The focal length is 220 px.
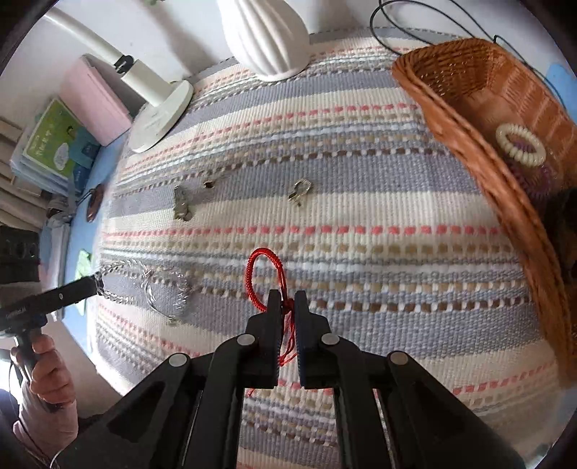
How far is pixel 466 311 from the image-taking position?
118 mm

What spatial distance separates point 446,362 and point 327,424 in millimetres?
105

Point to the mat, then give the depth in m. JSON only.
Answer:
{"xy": [361, 202], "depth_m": 0.166}

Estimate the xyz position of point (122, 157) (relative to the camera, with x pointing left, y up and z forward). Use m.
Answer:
(0.344, 0.173, 0.344)

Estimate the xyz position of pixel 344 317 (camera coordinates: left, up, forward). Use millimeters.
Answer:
(-42, -56, 152)

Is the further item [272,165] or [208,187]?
[208,187]

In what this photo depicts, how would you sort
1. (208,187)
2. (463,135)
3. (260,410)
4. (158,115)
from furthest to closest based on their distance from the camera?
(158,115)
(208,187)
(260,410)
(463,135)

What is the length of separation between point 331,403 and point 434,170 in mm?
205

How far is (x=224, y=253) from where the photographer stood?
7.82 inches

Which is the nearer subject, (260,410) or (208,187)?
(260,410)

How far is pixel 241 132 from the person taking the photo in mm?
227

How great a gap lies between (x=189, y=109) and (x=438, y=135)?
341 mm

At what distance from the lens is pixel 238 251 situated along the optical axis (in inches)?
7.63

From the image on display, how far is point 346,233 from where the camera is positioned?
0.542 feet

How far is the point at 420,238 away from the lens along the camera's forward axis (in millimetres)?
144

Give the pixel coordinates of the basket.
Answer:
(465, 119)

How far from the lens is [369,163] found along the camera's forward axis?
17.0cm

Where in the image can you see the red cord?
[265,280]

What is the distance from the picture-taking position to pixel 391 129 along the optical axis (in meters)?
0.17

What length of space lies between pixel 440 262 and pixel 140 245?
33.0 centimetres
